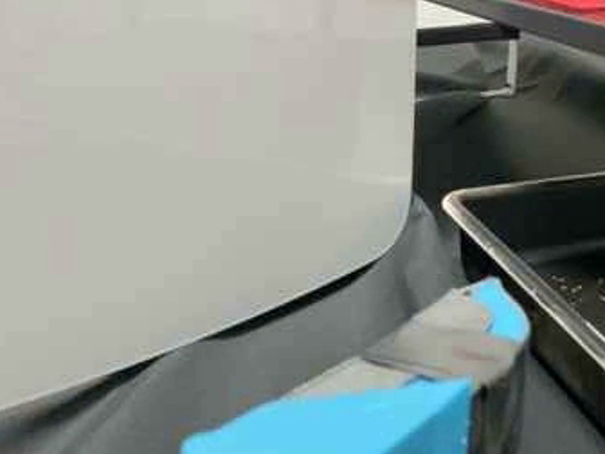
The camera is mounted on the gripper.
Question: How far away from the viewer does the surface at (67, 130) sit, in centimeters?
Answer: Roughly 28.1 centimeters.

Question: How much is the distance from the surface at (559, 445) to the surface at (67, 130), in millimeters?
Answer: Roughly 209 millimeters.

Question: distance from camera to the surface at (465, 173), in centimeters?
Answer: Roughly 53.6 centimeters.

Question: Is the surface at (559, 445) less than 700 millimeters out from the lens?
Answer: Yes.

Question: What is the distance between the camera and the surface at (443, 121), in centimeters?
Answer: Roughly 61.3 centimeters.

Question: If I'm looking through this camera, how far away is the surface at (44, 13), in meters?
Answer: Roughly 0.264 meters.

